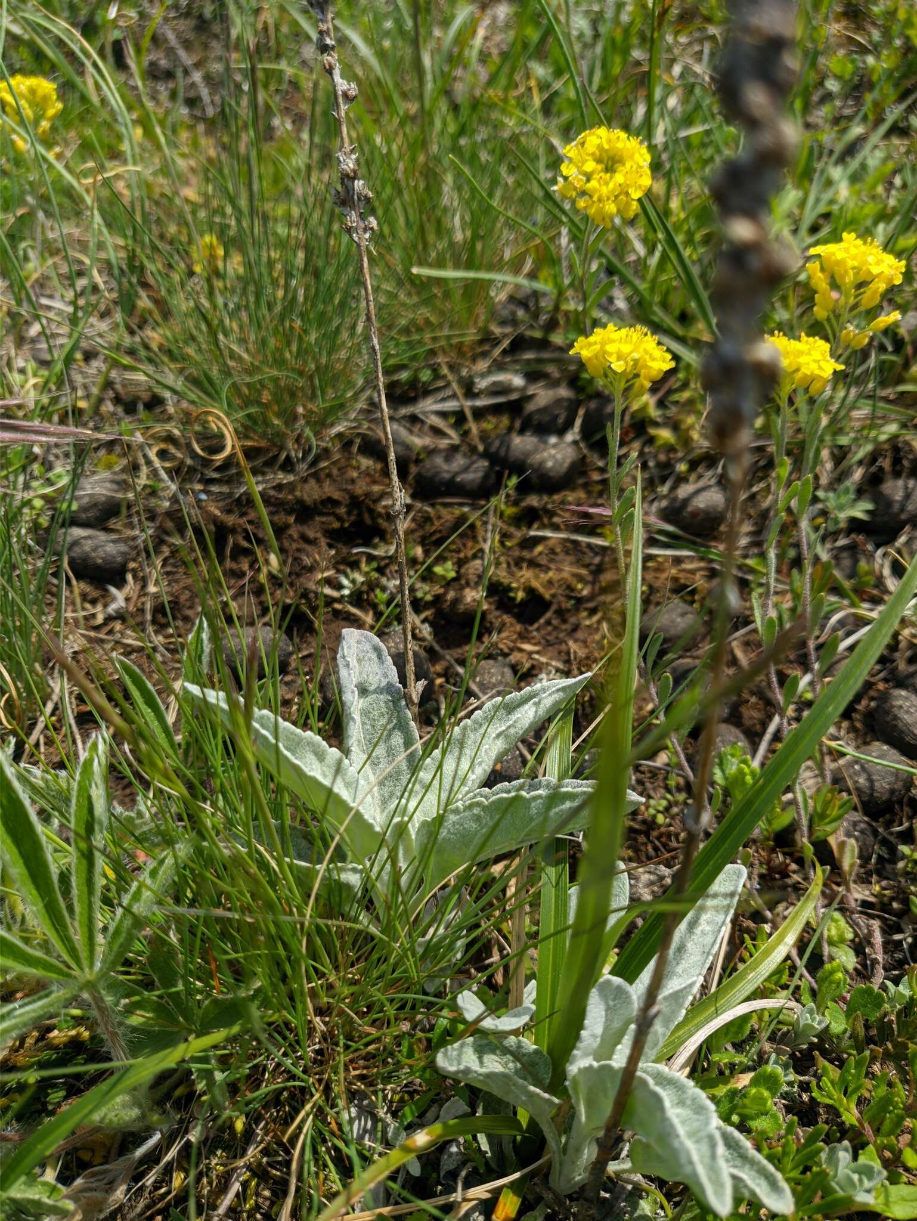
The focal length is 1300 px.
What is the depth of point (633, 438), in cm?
32.7
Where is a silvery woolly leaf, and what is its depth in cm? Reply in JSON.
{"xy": [689, 957], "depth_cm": 19.9}
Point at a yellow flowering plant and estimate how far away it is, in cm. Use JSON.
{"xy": [852, 285], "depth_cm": 24.0}
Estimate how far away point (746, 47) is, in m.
0.12
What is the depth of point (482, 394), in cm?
33.7
